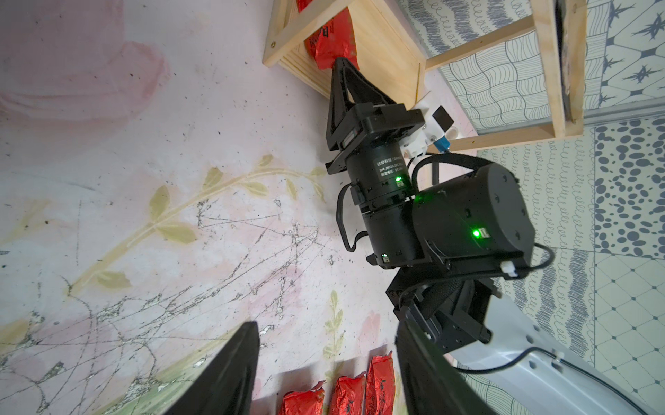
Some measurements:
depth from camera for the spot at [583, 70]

The estimated depth of the spot at [583, 70] from the camera is 285 millimeters.

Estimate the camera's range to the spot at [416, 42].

Seen from the camera, the spot at [416, 42] lies at a depth of 480 millimeters.

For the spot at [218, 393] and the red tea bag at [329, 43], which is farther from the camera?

Looking at the spot at [218, 393] and the red tea bag at [329, 43], the one further back is the red tea bag at [329, 43].

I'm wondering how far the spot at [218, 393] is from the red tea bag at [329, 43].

The spot at [218, 393] lies at a distance from the red tea bag at [329, 43] of about 276 millimeters.

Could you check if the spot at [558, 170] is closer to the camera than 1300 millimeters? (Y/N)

Y

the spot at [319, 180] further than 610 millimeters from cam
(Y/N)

N

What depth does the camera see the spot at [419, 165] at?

The distance from the camera to the spot at [419, 165] is 229 millimeters.

